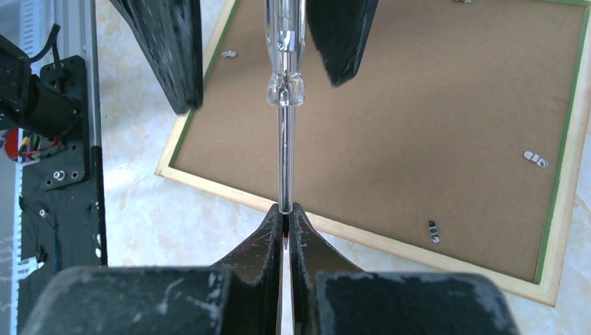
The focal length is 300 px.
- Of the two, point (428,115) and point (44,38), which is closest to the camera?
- Going with point (428,115).
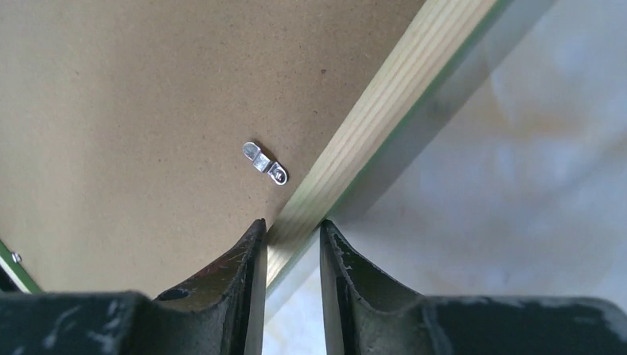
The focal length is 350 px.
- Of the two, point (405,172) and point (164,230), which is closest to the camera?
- Going with point (405,172).
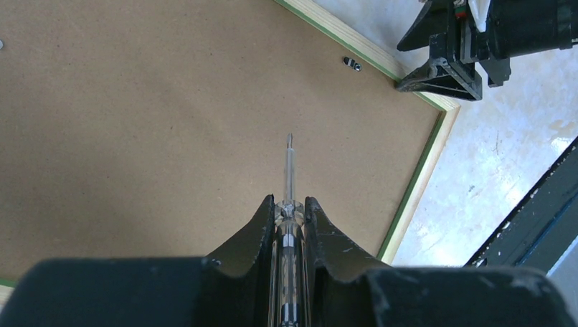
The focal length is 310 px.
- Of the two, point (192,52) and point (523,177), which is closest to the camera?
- Going with point (192,52).
